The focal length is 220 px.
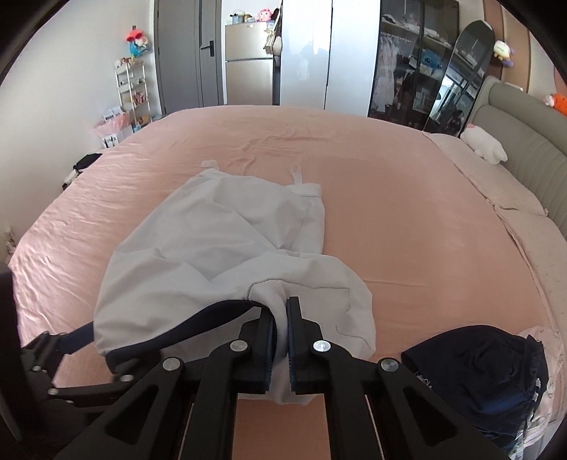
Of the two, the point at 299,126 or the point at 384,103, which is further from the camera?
the point at 384,103

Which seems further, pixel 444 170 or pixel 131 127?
pixel 131 127

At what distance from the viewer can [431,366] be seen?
17.4 cm

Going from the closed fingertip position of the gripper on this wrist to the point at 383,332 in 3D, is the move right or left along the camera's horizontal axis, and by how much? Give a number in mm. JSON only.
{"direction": "right", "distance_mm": 117}

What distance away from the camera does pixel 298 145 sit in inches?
23.16

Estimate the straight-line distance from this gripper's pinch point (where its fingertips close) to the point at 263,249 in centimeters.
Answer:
15.8

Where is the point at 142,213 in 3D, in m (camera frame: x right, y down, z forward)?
(-0.276, -0.060, 0.356)

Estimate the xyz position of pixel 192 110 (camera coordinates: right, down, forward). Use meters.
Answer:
(-0.507, -0.745, 0.961)

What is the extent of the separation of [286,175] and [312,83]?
1.563 meters

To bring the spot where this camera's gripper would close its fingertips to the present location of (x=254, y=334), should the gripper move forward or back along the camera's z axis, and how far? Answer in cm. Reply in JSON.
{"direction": "back", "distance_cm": 4.2}

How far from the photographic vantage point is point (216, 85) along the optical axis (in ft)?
6.195

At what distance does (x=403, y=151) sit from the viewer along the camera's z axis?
656 mm

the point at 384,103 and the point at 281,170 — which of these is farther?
the point at 384,103

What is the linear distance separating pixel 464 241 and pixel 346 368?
0.458 meters

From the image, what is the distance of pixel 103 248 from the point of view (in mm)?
288

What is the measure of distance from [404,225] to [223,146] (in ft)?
1.709

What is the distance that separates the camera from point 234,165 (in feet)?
1.598

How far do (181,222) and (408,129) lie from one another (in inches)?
46.45

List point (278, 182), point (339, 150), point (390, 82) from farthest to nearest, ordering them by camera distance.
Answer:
point (390, 82) > point (339, 150) > point (278, 182)

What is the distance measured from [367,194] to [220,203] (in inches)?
11.53

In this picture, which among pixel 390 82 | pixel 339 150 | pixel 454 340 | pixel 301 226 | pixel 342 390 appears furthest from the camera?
pixel 390 82

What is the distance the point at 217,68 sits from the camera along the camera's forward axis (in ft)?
5.637

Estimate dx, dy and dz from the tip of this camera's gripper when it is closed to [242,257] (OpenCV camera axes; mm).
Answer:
(-54, -19, 141)

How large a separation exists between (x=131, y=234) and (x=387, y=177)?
57.0 cm

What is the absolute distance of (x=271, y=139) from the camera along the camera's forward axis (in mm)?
610

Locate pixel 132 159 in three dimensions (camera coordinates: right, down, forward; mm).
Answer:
(-501, -281, 545)

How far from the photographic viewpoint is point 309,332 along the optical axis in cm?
8.8
